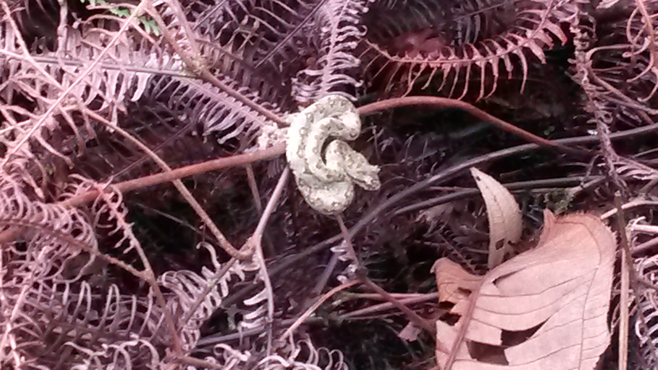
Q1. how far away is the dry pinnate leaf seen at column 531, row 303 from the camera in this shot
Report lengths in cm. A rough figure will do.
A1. ~44 centimetres

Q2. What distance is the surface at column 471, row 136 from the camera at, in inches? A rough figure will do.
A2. ~21 inches

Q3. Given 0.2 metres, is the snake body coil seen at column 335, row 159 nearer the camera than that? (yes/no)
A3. No

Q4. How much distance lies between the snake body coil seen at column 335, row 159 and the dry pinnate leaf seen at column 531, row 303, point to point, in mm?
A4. ~146 millimetres

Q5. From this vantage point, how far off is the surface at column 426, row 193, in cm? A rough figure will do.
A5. ~52 centimetres

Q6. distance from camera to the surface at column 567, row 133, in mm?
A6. ~518 millimetres

